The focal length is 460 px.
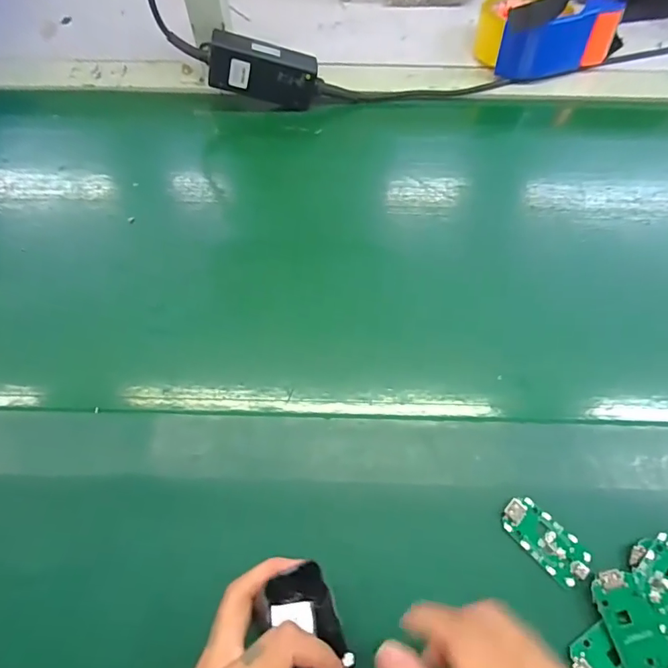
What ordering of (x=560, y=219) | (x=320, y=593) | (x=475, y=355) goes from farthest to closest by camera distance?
(x=475, y=355)
(x=560, y=219)
(x=320, y=593)

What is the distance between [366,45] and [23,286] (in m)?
0.512

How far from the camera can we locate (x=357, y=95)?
53.5cm

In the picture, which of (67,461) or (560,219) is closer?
(67,461)

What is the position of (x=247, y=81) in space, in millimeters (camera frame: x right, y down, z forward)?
(-95, -278, 506)

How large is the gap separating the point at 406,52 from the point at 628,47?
0.944 feet

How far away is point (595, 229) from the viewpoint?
0.476 meters

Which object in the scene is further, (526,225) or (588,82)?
(588,82)

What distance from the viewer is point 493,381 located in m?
0.524

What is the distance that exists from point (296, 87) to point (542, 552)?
0.510 m

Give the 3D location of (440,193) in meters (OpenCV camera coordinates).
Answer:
(0.112, -0.148, 0.484)

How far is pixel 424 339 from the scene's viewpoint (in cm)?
55.0

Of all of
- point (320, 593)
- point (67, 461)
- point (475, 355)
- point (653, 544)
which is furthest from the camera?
point (475, 355)

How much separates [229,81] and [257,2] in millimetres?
251

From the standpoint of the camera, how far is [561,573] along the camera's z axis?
31.5 centimetres

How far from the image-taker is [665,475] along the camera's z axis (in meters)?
0.347

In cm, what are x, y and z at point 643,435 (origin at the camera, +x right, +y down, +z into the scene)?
(24.2, 8.0, 35.9)

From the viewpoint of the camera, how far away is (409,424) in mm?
360

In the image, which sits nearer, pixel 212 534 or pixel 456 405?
pixel 456 405

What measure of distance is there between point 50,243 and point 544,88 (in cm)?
59.4

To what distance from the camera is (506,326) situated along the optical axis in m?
0.522

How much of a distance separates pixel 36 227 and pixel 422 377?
0.449 m

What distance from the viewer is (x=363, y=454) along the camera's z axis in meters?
0.348
